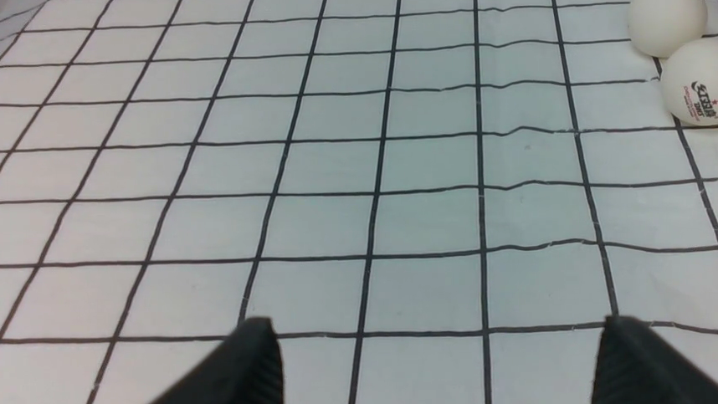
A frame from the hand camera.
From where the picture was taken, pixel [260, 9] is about 0.445 m away.
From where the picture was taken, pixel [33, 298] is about 0.304 m away.
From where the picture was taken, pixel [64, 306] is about 0.299 m away.
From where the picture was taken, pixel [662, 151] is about 0.321 m away.
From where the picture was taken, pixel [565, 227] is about 0.296 m away.
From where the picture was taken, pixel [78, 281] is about 0.308 m away.
